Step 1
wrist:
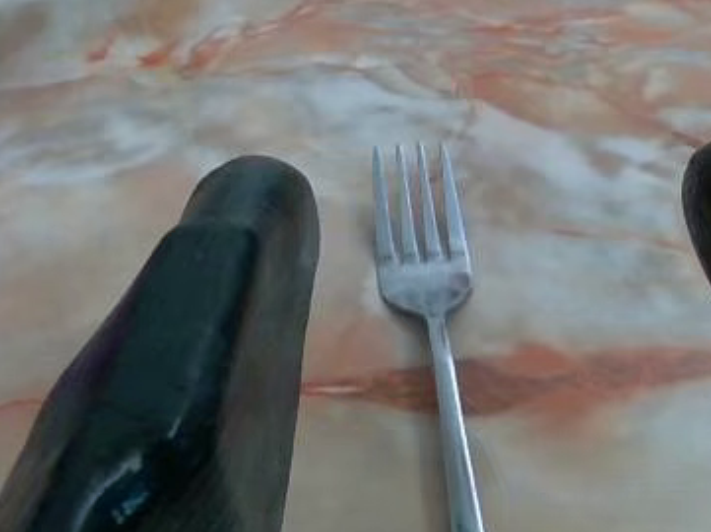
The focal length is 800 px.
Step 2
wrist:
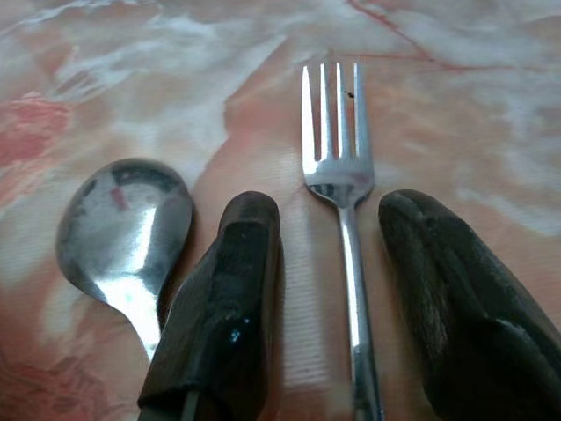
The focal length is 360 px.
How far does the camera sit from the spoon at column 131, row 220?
10.6 cm
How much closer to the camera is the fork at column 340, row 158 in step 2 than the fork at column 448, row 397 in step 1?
4.9 cm
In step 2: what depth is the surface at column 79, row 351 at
9.4 cm
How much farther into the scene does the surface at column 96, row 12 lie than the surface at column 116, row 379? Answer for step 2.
11.1 cm
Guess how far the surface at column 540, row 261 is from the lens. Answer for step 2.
10.1 cm
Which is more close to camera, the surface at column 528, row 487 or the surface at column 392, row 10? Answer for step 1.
the surface at column 528, row 487
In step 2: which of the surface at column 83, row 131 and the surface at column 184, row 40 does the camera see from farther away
the surface at column 184, row 40
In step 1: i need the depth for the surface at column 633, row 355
17.8 cm
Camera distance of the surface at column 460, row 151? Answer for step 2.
12.6 cm
